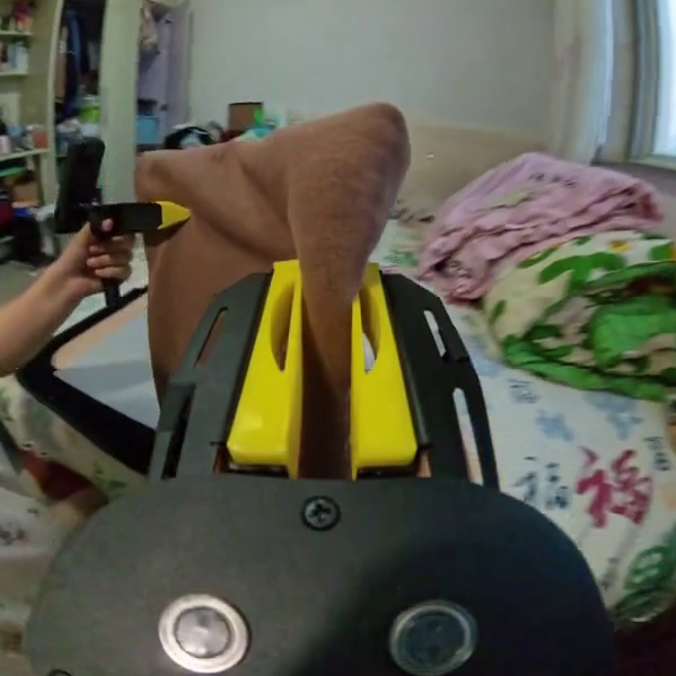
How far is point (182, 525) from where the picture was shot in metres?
0.049

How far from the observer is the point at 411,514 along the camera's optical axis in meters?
0.053

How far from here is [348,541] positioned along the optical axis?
50 millimetres

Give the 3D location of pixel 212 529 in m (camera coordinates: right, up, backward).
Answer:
(-0.021, -0.035, -0.049)

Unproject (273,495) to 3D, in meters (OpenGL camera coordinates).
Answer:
(-0.011, -0.029, -0.055)

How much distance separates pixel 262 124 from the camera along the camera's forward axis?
2424 millimetres

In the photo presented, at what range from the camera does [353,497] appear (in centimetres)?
5.5

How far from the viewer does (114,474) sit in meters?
0.350

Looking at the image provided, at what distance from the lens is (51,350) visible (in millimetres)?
494

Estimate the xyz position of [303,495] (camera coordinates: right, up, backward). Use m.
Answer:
(-0.006, -0.029, -0.055)

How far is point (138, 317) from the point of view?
2.153ft

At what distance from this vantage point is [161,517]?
4.9 centimetres
